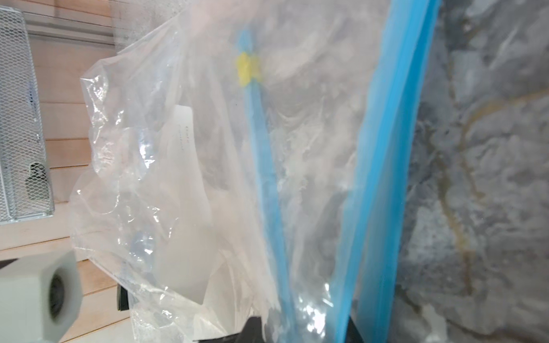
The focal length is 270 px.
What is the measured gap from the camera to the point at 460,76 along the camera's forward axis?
0.203 feet

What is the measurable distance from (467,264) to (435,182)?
21 millimetres

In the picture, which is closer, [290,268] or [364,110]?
[364,110]

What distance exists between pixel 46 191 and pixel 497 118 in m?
0.625

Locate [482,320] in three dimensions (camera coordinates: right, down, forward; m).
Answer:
(0.052, 0.035, 0.063)

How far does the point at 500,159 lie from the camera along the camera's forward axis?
5.7 cm

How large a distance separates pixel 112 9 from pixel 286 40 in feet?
1.868

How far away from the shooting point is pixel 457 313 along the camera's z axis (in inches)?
2.69

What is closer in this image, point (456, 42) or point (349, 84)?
point (456, 42)

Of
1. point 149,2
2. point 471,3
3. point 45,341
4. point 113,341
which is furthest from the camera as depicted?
point 113,341

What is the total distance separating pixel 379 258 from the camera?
0.087 meters

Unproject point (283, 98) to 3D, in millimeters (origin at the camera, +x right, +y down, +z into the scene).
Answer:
(4, -30, 119)

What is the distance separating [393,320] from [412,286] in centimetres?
1.5

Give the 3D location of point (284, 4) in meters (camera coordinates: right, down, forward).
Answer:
(0.004, -0.063, 0.111)

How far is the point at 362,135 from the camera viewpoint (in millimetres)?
88

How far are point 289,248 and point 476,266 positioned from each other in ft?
0.262

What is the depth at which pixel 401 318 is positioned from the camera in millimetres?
83

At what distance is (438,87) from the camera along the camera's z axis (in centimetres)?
6.6

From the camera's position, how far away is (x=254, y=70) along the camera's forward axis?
133 millimetres

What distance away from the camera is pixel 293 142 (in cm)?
11.8

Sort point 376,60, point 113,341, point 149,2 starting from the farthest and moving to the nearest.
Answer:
point 113,341 → point 149,2 → point 376,60

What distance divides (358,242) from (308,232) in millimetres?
29

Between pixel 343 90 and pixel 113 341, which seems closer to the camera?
pixel 343 90
